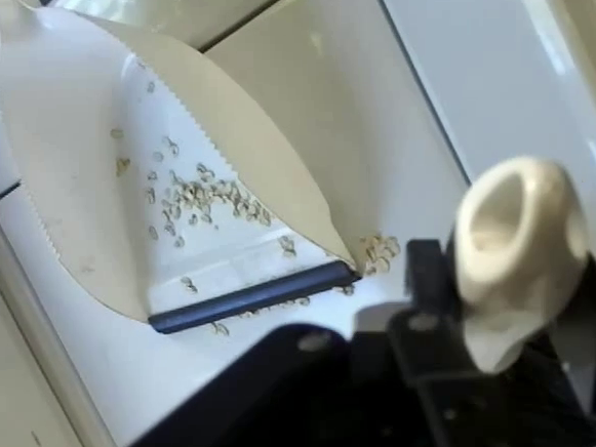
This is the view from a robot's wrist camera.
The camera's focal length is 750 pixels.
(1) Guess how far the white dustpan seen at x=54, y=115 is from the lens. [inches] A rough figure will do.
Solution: 19 inches
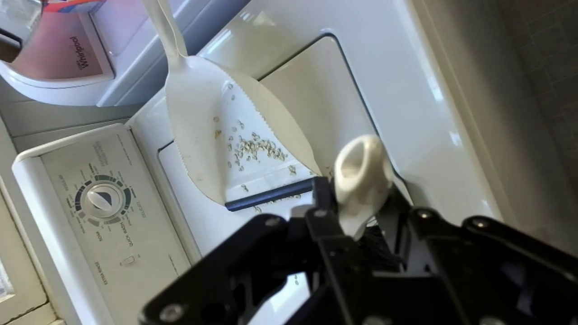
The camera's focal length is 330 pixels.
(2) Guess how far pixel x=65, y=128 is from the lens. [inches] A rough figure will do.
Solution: 34 inches
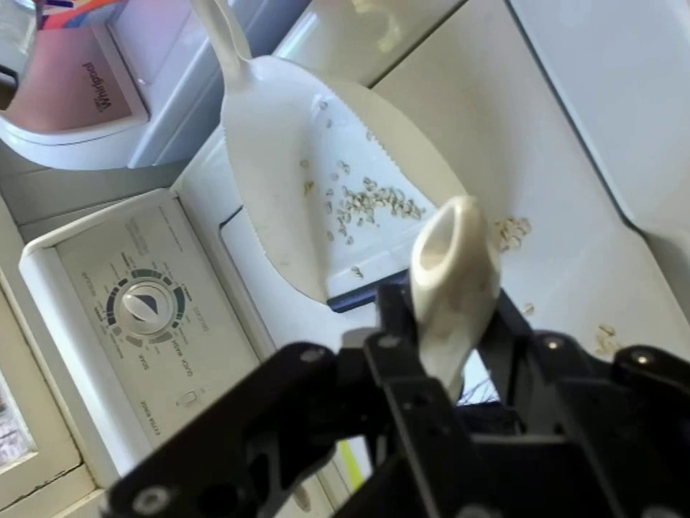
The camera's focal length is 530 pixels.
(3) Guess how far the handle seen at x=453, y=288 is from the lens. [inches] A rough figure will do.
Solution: 6 inches
